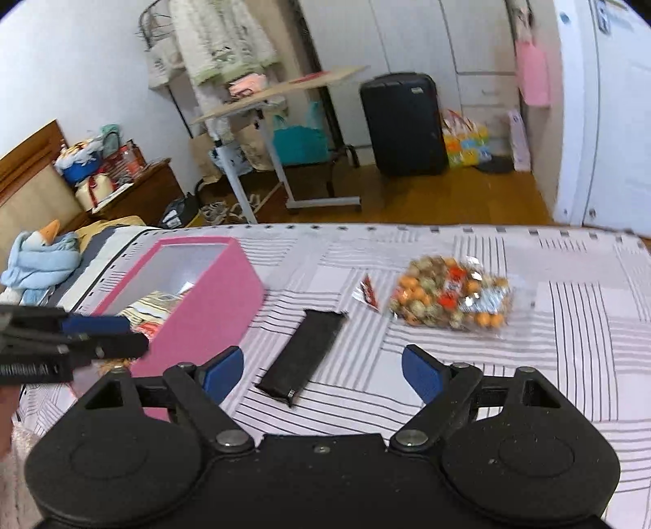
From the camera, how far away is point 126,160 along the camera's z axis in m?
1.162

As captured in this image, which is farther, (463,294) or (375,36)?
(375,36)

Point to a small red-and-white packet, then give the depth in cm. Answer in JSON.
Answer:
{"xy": [368, 293], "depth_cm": 36.4}

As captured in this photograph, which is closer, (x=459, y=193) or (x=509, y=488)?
(x=509, y=488)

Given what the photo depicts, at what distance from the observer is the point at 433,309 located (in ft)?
1.023

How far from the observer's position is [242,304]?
1.291ft

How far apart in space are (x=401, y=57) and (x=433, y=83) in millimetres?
243

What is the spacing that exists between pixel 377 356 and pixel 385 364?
13mm

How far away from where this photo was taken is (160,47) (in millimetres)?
1185

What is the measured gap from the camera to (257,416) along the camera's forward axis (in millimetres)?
298

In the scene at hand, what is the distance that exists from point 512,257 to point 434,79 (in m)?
1.390

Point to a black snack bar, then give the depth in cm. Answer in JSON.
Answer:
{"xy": [303, 352], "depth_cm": 33.0}

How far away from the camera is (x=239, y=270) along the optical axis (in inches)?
15.17

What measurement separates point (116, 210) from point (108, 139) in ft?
1.506

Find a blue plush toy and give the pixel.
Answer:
(39, 256)

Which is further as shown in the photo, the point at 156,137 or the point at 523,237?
the point at 156,137

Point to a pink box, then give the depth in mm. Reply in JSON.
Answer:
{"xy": [212, 301], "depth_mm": 346}

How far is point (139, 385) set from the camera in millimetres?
77

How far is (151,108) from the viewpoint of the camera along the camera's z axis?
1.450 metres

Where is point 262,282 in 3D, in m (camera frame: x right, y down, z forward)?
(-0.092, 0.005, 0.472)

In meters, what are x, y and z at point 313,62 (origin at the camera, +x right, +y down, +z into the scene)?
(-0.045, -1.338, 1.523)
